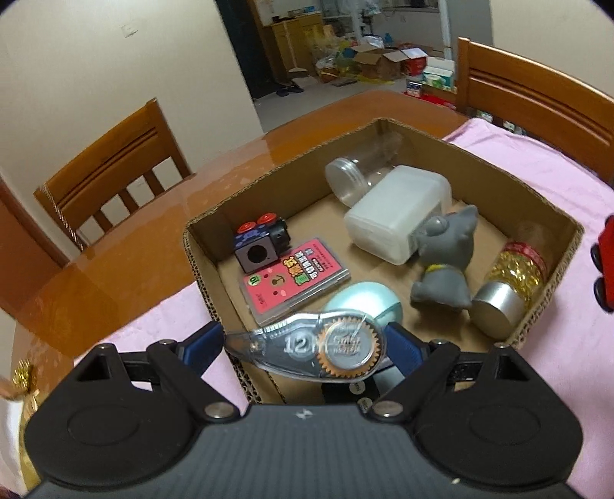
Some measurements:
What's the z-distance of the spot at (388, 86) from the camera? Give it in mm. Around 2443 mm.
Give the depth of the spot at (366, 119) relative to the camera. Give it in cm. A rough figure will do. Depth: 45 cm.
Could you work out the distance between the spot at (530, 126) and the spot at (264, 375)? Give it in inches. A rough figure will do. About 24 in, straight-line.
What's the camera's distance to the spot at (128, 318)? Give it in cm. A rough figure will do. Depth: 29 cm.
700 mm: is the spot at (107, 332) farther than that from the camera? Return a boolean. false
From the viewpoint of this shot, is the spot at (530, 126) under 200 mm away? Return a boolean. false
